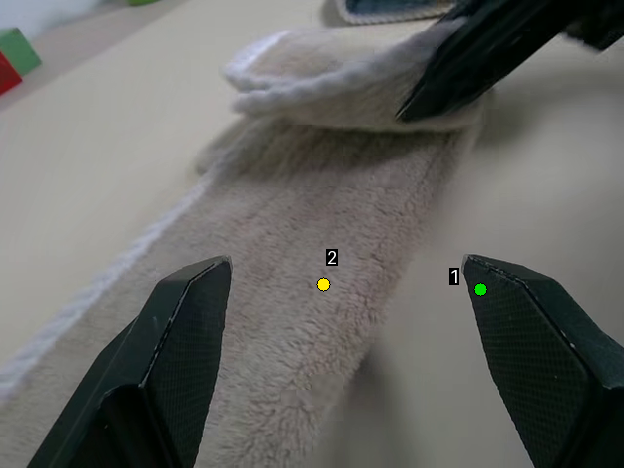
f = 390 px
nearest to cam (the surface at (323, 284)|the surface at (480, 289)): the surface at (480, 289)
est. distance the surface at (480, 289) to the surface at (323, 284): 56 millimetres
